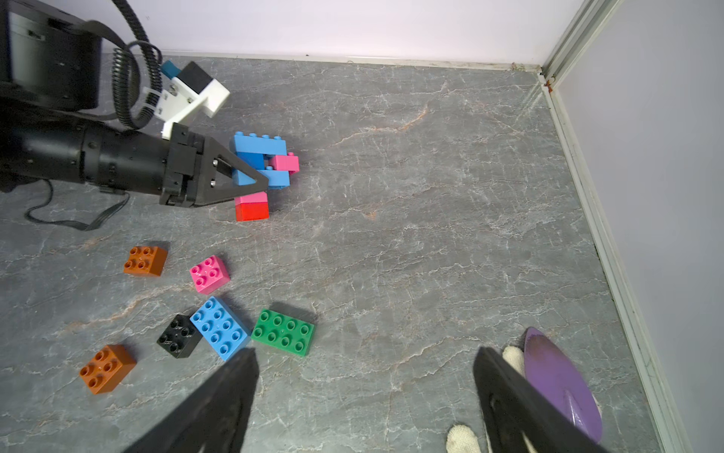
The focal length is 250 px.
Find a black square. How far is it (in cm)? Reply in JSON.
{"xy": [179, 335], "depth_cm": 28.1}
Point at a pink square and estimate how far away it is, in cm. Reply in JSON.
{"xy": [209, 273], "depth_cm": 30.3}
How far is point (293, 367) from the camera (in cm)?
28.5
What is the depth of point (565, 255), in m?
0.34
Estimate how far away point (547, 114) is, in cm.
44.5
